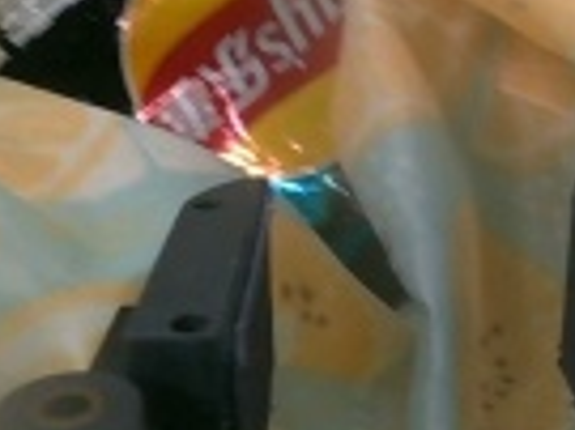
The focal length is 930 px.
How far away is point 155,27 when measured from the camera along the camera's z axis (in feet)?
0.597

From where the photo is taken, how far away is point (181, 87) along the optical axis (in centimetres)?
17.9

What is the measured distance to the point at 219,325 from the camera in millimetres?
73

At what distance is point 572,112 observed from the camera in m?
0.116

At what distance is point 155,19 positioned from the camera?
0.182 metres

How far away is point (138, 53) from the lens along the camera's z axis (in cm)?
18.1

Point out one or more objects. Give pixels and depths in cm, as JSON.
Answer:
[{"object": "chip bag", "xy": [172, 6], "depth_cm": 18.3}]

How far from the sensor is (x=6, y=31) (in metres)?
0.185
